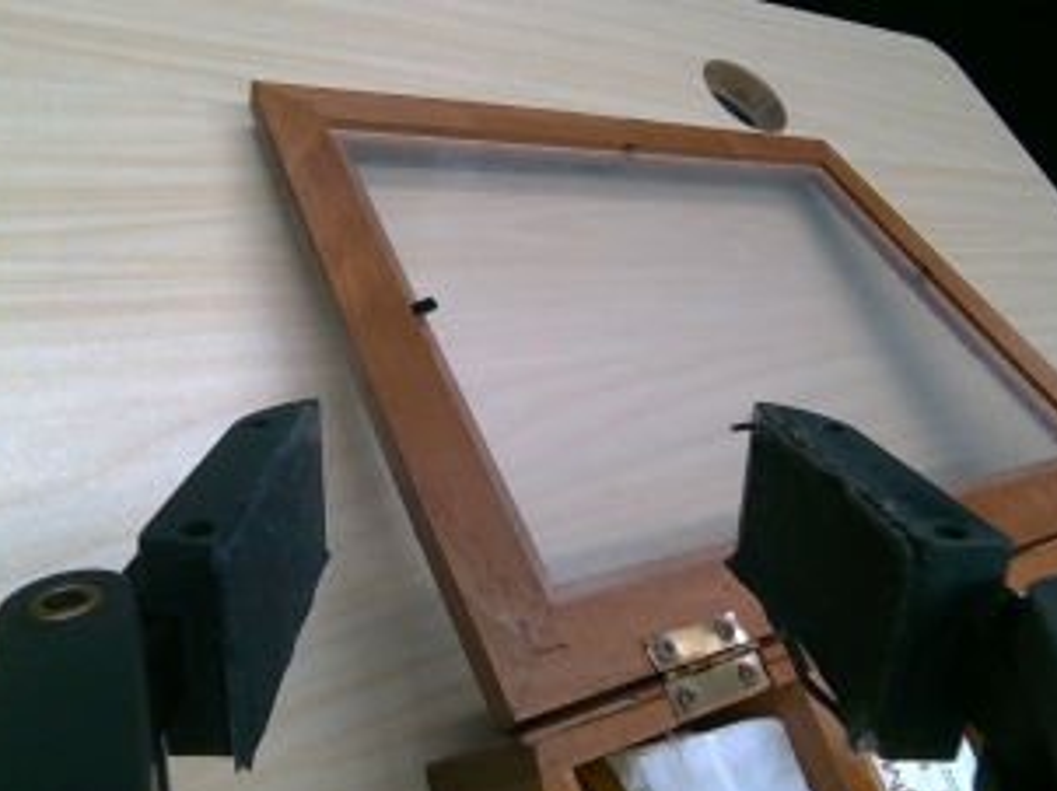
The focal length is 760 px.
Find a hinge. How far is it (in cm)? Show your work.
Pixel: (701, 656)
Opposite edges: (692, 624), (724, 705)
Size in pixels = sqrt((724 - 692)**2 + (705 - 624)**2) = 87 px
Real size ~ 1.6 cm
Depth = focal length * real size / size in pixels = 760 * 1.6 / 87 = 14.0 cm
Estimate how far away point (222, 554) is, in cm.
6.9
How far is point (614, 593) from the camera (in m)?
0.149
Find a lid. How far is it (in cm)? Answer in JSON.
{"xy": [610, 278], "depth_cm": 26.6}
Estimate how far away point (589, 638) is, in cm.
14.1
